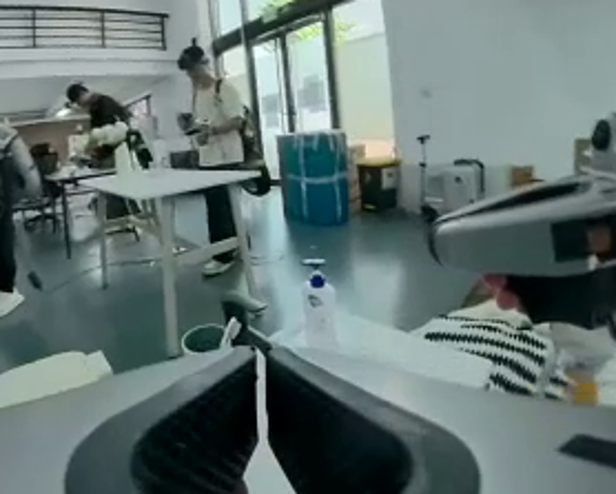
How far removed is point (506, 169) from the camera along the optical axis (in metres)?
2.706

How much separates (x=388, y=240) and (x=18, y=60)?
561.6 centimetres

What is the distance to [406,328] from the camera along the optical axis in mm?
1677

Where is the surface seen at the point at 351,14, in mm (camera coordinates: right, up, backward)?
(614, 2781, -3481)

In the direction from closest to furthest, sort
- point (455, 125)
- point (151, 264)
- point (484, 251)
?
point (484, 251) < point (151, 264) < point (455, 125)

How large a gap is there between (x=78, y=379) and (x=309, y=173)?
2661 millimetres

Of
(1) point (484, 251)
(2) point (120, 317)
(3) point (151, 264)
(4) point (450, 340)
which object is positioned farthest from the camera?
(3) point (151, 264)

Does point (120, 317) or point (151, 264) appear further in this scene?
point (151, 264)

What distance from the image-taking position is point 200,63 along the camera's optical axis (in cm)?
207.2

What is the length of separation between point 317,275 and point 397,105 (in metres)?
3.062

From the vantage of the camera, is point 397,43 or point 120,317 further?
point 397,43

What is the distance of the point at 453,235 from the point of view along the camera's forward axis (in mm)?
173

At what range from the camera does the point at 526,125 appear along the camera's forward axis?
2.543 meters

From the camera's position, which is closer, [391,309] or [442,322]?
[442,322]

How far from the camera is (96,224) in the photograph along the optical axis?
354.4cm

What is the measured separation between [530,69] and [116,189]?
314.7cm

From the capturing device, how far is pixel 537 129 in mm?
2500

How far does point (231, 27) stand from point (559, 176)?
16.371ft

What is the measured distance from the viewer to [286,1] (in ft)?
12.697

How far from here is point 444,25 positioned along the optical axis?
2.623 meters

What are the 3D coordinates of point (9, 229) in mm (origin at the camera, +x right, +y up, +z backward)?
(-1834, 37, -1607)

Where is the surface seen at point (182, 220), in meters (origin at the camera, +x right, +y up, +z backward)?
(-1.404, 0.276, -3.598)

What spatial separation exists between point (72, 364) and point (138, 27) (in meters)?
6.488
